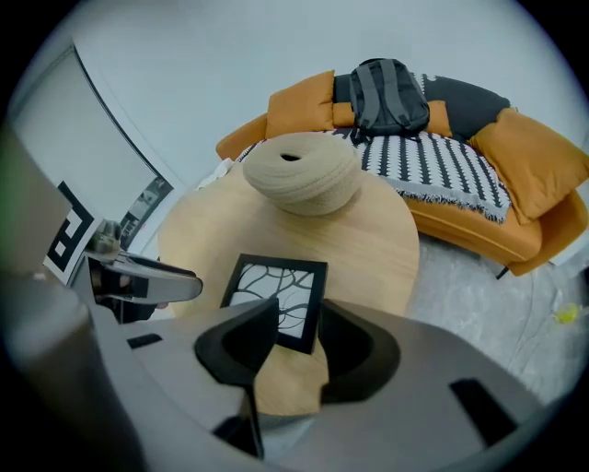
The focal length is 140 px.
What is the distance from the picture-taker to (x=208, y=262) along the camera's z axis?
0.883ft

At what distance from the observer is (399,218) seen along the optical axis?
0.186 m

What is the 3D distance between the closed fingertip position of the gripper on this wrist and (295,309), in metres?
0.066

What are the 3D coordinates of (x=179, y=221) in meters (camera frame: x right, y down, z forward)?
(-0.483, -0.050, 0.459)

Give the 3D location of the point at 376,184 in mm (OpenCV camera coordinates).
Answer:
(151, -94, 236)

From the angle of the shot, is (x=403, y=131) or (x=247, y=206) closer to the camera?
(x=247, y=206)

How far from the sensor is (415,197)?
31.5 centimetres

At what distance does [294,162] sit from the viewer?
0.604 feet

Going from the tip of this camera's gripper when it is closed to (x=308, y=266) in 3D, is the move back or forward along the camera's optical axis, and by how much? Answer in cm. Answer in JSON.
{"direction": "forward", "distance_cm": 7.7}

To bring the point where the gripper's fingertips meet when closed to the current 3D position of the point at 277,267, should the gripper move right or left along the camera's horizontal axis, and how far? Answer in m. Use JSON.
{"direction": "left", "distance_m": 0.023}

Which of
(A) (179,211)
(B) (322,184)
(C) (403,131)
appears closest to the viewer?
(B) (322,184)

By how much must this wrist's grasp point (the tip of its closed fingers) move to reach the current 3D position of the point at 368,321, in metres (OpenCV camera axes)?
(0.047, -0.004, -0.041)

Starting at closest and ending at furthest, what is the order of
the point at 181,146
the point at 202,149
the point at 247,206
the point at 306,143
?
the point at 306,143 < the point at 247,206 < the point at 181,146 < the point at 202,149

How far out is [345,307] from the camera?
0.087m

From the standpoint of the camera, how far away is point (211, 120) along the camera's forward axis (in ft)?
3.356

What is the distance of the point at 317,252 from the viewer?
203mm

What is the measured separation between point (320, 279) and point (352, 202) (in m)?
0.147

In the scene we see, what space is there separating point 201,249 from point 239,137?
837mm

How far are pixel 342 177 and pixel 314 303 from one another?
15.7 centimetres

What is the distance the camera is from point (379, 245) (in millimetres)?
176

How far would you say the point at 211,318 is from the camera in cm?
6.6

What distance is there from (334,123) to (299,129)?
204 mm

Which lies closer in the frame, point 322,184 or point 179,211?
point 322,184

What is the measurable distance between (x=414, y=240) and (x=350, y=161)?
139 millimetres

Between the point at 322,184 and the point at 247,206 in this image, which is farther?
the point at 247,206

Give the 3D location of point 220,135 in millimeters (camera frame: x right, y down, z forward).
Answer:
(-813, -1026, 1161)

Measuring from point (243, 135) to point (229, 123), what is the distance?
0.727 m
